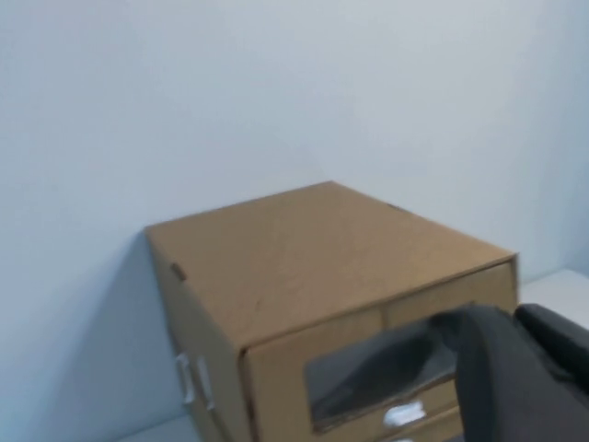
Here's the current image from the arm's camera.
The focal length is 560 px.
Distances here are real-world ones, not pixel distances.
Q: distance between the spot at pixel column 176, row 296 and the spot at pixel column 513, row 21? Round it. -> 20 inches
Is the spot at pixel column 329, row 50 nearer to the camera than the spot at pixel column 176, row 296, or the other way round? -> the spot at pixel column 176, row 296
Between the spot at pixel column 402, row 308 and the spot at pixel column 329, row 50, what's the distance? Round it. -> 12 inches
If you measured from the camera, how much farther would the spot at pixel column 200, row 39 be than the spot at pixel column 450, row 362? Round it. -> 3 inches
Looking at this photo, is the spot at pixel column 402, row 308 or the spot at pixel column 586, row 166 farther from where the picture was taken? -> the spot at pixel column 586, row 166
